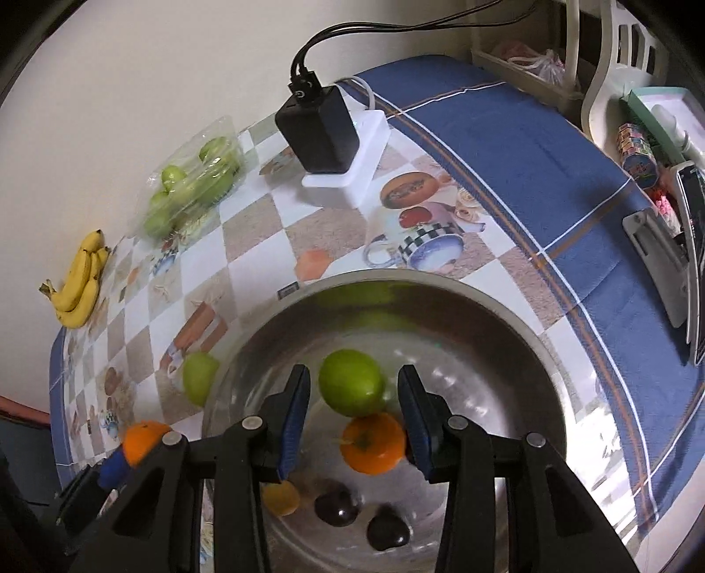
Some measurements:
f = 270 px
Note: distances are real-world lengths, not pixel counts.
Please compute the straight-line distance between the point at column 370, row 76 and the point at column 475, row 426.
45.8 cm
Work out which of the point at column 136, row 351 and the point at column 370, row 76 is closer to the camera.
The point at column 136, row 351
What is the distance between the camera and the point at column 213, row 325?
22.1 cm
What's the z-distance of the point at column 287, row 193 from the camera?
25.0 cm
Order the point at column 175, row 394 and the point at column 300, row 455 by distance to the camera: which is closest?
The point at column 300, row 455
